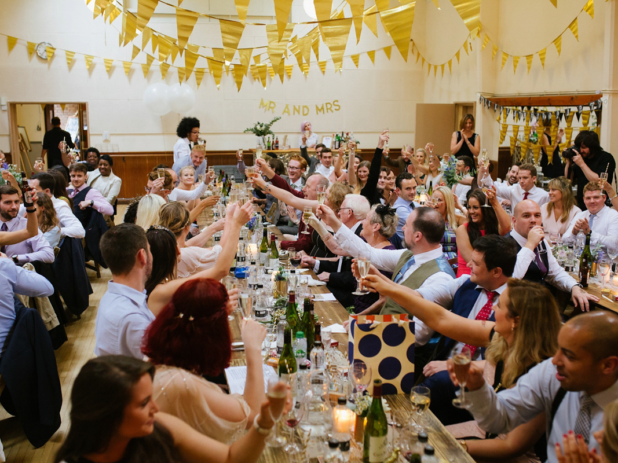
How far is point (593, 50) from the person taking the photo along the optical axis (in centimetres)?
776

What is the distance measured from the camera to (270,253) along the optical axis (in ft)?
14.5

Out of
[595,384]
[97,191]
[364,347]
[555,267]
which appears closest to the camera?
[595,384]

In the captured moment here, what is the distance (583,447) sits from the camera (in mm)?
1485

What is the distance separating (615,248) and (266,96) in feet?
30.2

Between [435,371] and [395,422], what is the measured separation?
73cm

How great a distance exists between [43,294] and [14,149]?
31.0 feet

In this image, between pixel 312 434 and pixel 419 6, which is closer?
pixel 312 434

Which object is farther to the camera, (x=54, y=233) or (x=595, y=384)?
(x=54, y=233)

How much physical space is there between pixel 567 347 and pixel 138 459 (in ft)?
4.30

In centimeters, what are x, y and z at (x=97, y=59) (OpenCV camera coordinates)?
(-439, -356, 1164)

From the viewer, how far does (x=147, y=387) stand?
1.44m

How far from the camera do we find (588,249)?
167 inches

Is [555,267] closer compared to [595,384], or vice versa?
[595,384]

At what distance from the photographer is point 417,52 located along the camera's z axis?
42.4ft

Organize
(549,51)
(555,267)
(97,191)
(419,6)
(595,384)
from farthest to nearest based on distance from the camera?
(419,6), (549,51), (97,191), (555,267), (595,384)

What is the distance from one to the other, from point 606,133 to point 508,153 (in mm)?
3247

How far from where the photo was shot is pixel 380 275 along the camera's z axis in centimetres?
280

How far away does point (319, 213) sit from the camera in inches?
157

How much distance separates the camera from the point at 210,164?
1238cm

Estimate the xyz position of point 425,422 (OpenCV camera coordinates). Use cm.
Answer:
(43, 70, 207)

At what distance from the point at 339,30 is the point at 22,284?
3.81 metres

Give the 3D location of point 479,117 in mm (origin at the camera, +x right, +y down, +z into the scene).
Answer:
(3172, -2113, 10458)
